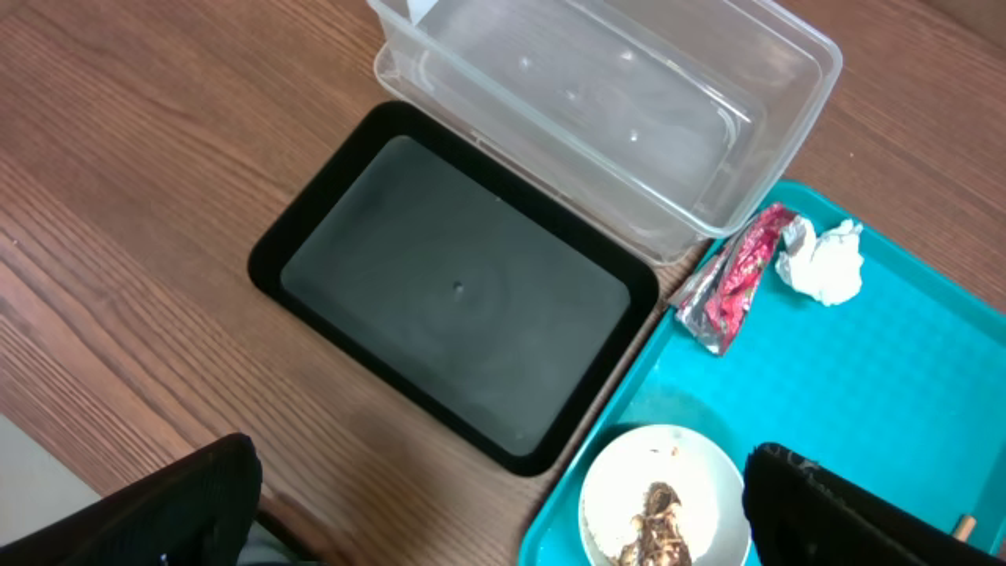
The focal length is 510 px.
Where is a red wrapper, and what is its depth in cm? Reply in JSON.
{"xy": [714, 297], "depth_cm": 40.3}
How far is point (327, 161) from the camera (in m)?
0.429
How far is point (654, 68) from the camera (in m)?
0.466
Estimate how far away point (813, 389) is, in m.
0.415
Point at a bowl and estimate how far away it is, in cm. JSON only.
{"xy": [662, 453], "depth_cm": 38.4}
